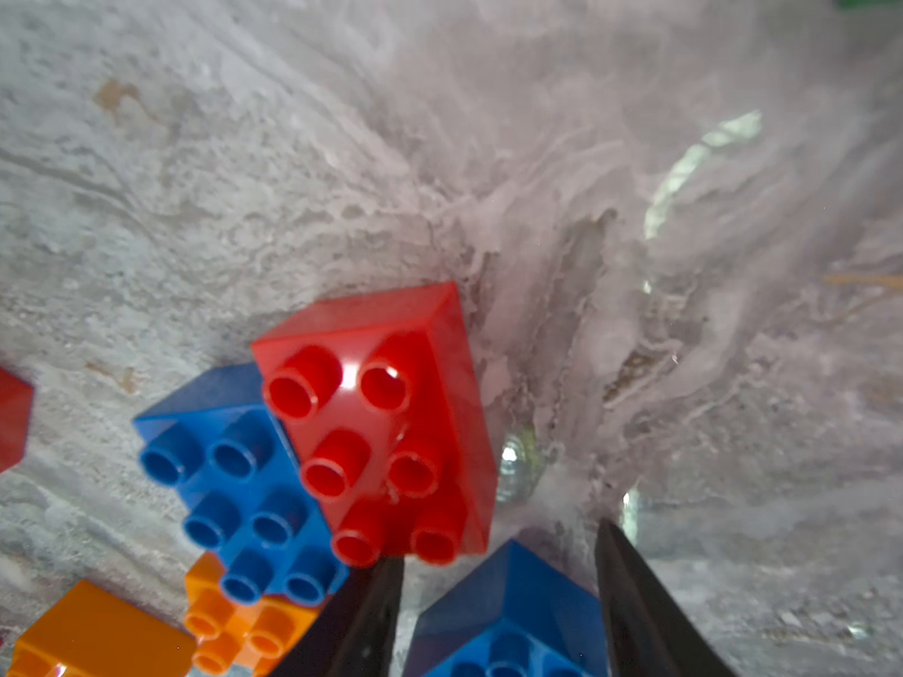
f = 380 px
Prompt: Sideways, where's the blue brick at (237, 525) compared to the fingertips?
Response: 2.2 inches left.

